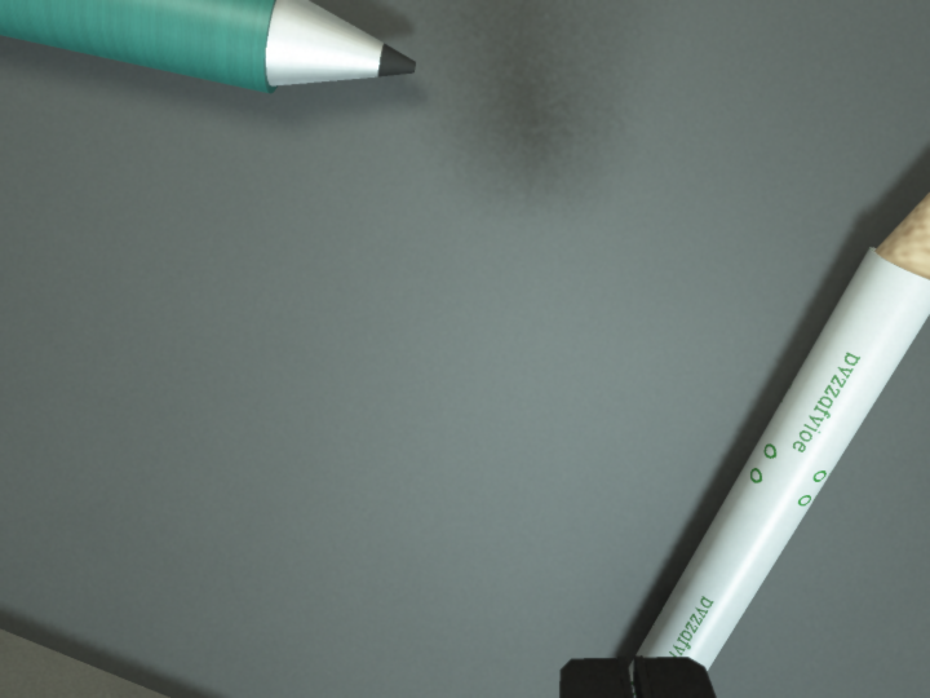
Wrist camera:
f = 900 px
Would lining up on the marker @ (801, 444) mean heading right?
Yep
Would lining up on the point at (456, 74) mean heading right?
Nope
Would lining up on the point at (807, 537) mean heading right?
Yep
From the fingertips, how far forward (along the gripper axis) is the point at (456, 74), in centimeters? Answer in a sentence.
The approach depth from the fingertips to the point at (456, 74) is about 7 cm.
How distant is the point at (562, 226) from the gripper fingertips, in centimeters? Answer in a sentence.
Right now, the point at (562, 226) is 8 cm from the gripper tips.
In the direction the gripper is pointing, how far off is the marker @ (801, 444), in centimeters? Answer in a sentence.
The marker @ (801, 444) lies ahead of the gripper tips, along the gripper axis, by 6 cm.
